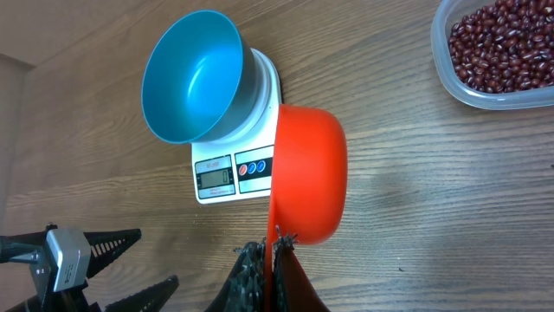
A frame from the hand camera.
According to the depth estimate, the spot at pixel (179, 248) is 0.436 m from the camera.
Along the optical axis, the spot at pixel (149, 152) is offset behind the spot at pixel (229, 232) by 0.112 m.
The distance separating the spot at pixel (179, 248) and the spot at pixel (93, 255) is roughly 0.119 m.
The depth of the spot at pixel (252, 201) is 0.387 m.
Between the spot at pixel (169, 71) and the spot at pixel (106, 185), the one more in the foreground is the spot at pixel (169, 71).
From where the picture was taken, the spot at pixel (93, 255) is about 0.350 m away.
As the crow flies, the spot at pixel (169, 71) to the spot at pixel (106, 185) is 0.304 m.
